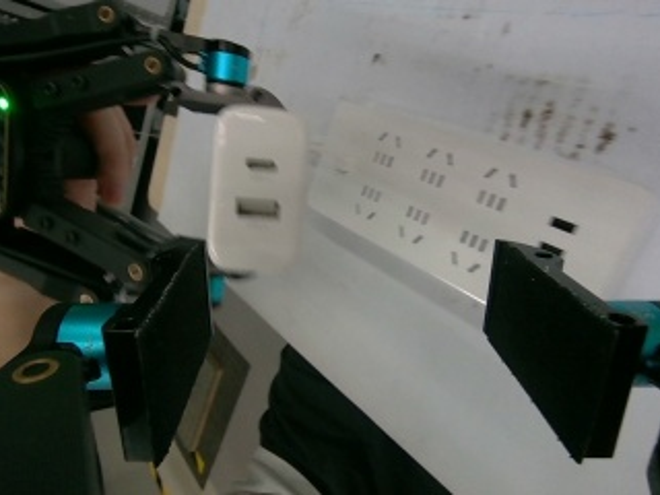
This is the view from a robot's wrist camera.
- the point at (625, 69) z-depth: 247 millimetres
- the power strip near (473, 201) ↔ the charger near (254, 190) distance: 164 millimetres
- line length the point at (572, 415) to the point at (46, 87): 176 millimetres
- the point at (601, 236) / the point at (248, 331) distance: 1272 millimetres
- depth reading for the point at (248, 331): 1406 millimetres
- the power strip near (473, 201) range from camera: 270 millimetres
